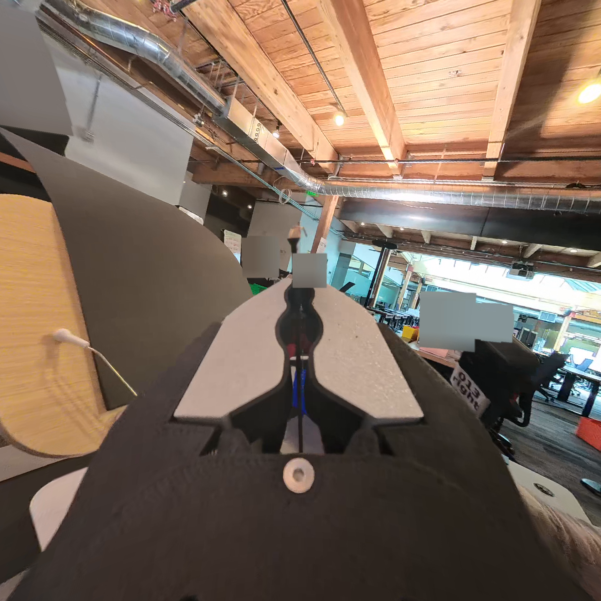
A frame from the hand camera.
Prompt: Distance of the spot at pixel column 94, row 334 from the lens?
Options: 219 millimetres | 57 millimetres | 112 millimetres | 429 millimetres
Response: 219 millimetres

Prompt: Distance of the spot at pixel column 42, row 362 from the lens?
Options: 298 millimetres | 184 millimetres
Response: 184 millimetres

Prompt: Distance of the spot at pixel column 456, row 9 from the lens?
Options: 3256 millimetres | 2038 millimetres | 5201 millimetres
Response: 2038 millimetres

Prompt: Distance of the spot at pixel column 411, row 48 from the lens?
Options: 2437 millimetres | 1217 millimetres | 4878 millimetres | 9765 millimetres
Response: 2437 millimetres

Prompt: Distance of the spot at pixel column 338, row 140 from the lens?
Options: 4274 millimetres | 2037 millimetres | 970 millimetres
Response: 4274 millimetres

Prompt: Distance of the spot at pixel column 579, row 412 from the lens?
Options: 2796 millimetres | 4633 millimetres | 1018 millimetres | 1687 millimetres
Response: 4633 millimetres

